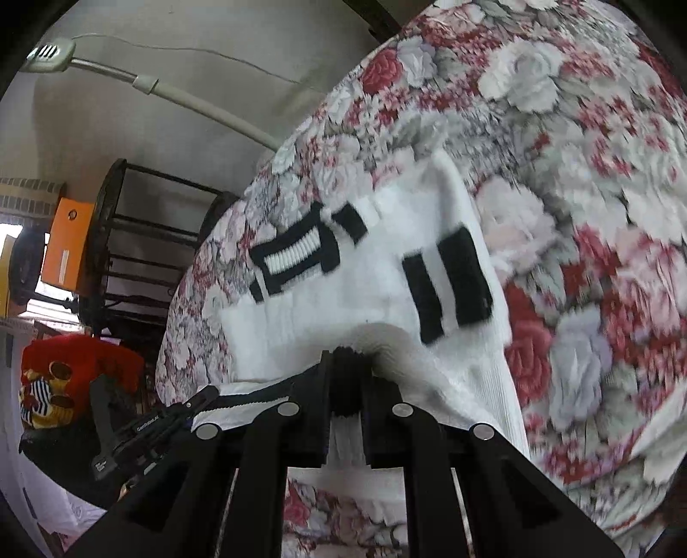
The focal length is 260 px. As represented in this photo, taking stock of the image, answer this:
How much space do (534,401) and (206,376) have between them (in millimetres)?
540

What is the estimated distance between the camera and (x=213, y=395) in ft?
0.845

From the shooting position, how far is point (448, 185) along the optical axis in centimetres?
17.7

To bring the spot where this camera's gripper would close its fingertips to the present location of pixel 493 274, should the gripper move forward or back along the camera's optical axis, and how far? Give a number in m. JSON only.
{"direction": "forward", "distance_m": 0.030}

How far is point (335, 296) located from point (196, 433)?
0.204m

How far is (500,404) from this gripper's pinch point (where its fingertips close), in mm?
108

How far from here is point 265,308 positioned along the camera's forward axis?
1.144ft

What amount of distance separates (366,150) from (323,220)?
8.9 cm

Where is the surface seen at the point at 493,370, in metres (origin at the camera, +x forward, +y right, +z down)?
(0.150, 0.099, 0.052)

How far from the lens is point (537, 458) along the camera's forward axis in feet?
0.360

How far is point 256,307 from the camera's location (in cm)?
36.7

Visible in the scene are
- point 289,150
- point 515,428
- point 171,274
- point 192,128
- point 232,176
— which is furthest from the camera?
point 171,274

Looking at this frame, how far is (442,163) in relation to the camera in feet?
0.590

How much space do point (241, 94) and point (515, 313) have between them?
775 mm

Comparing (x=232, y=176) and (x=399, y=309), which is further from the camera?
(x=232, y=176)

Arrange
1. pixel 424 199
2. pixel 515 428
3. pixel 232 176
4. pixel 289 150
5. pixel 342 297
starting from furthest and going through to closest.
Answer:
pixel 232 176
pixel 289 150
pixel 342 297
pixel 424 199
pixel 515 428

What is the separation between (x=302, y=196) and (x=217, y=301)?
276 millimetres

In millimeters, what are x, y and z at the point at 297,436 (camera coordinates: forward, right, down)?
(70, -14, 43)

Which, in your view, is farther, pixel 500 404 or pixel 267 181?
pixel 267 181

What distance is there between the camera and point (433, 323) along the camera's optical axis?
0.618 ft

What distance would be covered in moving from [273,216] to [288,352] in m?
0.180

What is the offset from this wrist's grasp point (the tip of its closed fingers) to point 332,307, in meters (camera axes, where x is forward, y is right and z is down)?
(0.131, -0.012, -0.021)

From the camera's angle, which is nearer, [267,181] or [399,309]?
[399,309]

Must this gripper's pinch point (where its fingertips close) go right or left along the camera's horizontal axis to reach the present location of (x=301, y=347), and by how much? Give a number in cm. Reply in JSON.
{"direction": "left", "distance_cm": 4.8}

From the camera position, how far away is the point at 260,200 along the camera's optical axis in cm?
38.6

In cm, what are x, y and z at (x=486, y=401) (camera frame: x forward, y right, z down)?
(14.9, 9.5, 7.4)

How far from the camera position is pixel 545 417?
117mm
